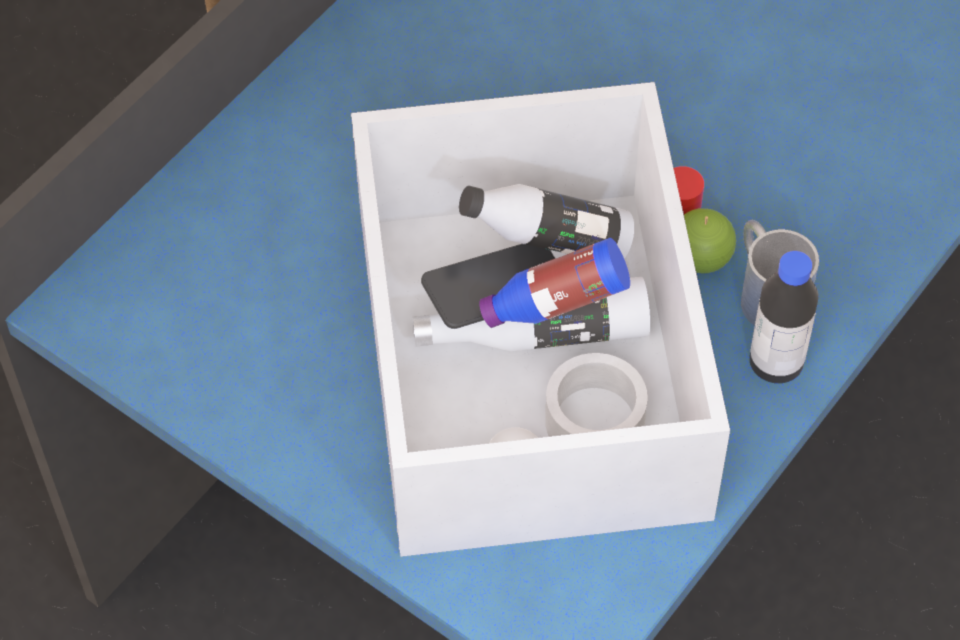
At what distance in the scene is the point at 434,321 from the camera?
2138 mm

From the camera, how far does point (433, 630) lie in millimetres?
2722

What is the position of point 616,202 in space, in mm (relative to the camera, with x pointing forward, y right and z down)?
(2270, 143, -123)

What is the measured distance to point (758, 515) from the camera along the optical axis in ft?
9.210

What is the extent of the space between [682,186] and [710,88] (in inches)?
7.50

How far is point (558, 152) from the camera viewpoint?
2.196 m

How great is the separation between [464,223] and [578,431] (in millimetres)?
303

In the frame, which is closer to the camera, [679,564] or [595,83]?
[679,564]

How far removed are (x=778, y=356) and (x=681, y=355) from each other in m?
0.107

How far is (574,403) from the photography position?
213.7cm

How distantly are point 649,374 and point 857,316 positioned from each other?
0.735 feet

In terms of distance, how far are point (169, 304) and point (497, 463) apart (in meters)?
0.459

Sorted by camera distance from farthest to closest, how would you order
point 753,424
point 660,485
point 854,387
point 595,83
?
point 854,387
point 595,83
point 753,424
point 660,485

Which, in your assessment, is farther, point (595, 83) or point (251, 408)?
point (595, 83)

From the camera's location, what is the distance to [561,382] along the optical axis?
2.099 m

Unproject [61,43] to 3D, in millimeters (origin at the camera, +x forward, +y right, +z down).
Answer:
(3250, -626, -414)

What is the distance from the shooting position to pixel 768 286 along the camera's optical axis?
6.749ft

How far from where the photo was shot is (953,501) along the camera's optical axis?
9.240 ft

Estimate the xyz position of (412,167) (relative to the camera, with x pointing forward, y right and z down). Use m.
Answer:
(2.187, -0.068, -0.153)

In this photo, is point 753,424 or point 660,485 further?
point 753,424

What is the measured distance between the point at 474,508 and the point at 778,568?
2.884 ft

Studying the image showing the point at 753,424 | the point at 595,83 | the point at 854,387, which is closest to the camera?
the point at 753,424

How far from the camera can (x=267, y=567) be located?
277.2 centimetres
